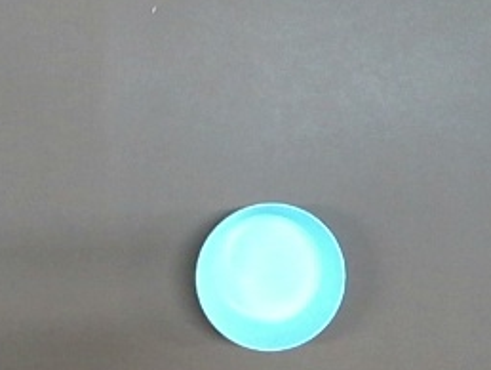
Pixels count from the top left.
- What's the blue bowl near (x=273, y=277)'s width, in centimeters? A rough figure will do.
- 12 centimeters
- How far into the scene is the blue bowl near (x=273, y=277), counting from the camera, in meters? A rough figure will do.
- 0.61 meters
